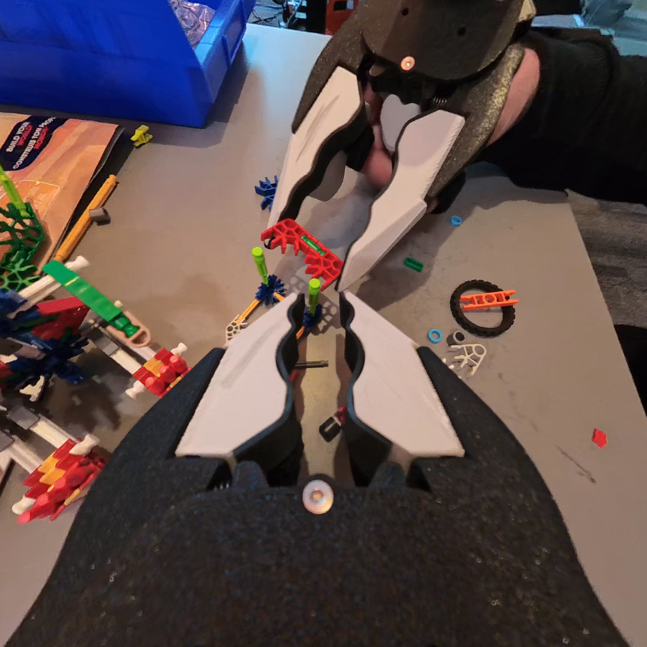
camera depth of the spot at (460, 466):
6 centimetres.
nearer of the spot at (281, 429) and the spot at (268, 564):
The spot at (268, 564).
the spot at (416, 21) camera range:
13 centimetres.
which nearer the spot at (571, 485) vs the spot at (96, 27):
The spot at (571, 485).
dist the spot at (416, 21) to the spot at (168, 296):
20 centimetres.
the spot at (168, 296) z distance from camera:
19 centimetres.
